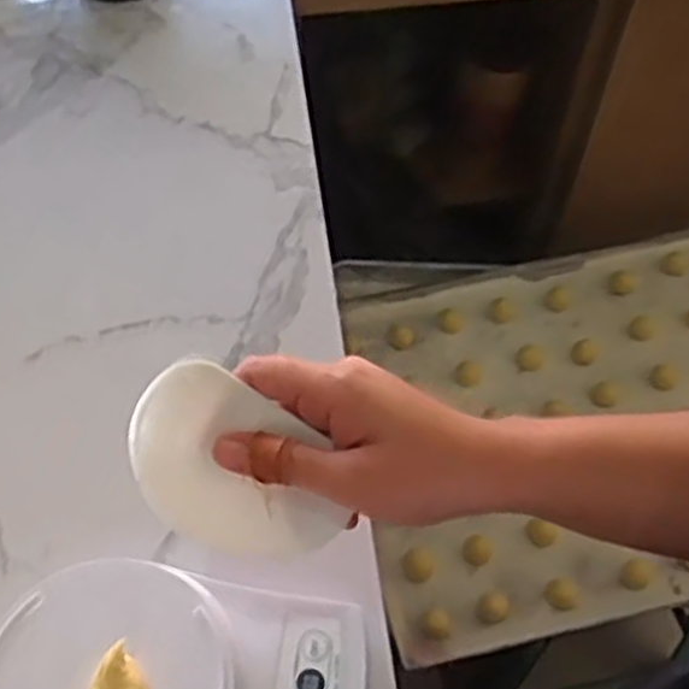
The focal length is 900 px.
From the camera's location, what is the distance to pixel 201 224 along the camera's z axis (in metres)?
0.64

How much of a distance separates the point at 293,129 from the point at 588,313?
43.2cm

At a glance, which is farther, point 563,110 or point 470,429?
point 563,110

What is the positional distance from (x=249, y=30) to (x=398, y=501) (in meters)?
0.51

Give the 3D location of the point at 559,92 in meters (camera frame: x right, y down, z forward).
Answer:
(0.225, -0.263, 0.967)

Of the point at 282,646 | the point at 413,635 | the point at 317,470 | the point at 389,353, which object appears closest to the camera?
the point at 317,470

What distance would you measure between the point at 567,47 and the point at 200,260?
19.15 inches

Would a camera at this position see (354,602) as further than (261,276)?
No

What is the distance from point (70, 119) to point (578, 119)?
55.2 cm

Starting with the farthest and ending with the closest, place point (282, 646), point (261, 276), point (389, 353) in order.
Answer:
point (389, 353), point (261, 276), point (282, 646)

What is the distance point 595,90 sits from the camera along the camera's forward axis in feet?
3.13

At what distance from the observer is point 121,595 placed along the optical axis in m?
0.45

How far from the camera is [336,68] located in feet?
3.45

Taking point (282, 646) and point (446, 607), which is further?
point (446, 607)

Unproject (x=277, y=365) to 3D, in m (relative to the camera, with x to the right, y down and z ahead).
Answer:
(-0.028, 0.009, 0.374)

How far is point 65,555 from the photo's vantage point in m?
0.50

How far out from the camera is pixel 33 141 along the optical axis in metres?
0.68

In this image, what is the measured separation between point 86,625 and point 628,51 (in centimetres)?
75.4

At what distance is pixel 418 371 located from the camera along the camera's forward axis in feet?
3.09

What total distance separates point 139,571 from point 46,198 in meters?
0.31

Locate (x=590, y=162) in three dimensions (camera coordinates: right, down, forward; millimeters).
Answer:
(277, -204, 1035)

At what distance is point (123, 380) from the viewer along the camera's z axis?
562 millimetres

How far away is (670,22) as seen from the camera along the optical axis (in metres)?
0.88
